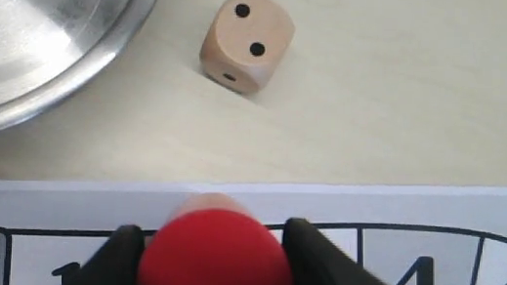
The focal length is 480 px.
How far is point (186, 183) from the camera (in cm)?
19.9
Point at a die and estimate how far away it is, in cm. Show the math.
Pixel: (249, 35)
Opposite edges: (211, 24), (280, 59)
Apparent span = sqrt((280 - 211)**2 + (59 - 24)**2) = 77 px
Actual span ~ 2.9 cm
Distance from the camera = focal length * actual span / apparent span = 480 * 2.9 / 77 = 18.1 cm
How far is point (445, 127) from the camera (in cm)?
20.8
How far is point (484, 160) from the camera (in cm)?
20.6
